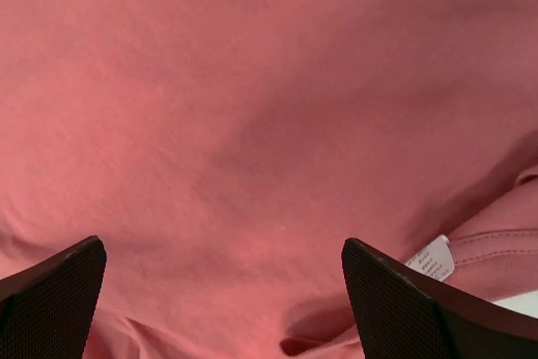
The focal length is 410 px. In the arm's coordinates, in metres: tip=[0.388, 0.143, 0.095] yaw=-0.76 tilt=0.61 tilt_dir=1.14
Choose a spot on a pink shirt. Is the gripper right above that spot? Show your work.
Pink shirt: pixel (221, 112)
Spot straight below the gripper: (255, 189)
Offset right in the image: about -0.019 m
Offset up in the image: about 0.041 m
Image right, in the arm's axes = (cos(yaw), sin(yaw)) = (cos(-0.76), sin(-0.76)) = (0.725, -0.689)
Image up, in the arm's axes = (-sin(yaw), cos(yaw)) = (0.689, 0.725)
Move = offset right * image right + offset up * image up = -0.019 * (0.725, -0.689) + 0.041 * (0.689, 0.725) = (0.014, 0.043) m
New position = tip + move = (0.388, 0.143) + (0.014, 0.043) = (0.402, 0.186) m
Distance to move = sqrt(0.014^2 + 0.043^2) = 0.045 m
Lined up (within 0.02 m)? 0.045 >= 0.02, so no
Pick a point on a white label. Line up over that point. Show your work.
White label: pixel (435, 263)
Spot straight below the gripper: (255, 189)
Offset right in the image: about 0.092 m
Offset up in the image: about -0.027 m
Image right, in the arm's axes = (cos(yaw), sin(yaw)) = (cos(-0.76), sin(-0.76)) = (0.725, -0.689)
Image up, in the arm's axes = (-sin(yaw), cos(yaw)) = (0.689, 0.725)
Move = offset right * image right + offset up * image up = 0.092 * (0.725, -0.689) + (-0.027) * (0.689, 0.725) = (0.048, -0.083) m
New position = tip + move = (0.388, 0.143) + (0.048, -0.083) = (0.436, 0.060) m
Distance to move = sqrt(0.048^2 + (-0.083)^2) = 0.096 m
Already lined up (within 0.02 m)? 0.096 >= 0.02, so no
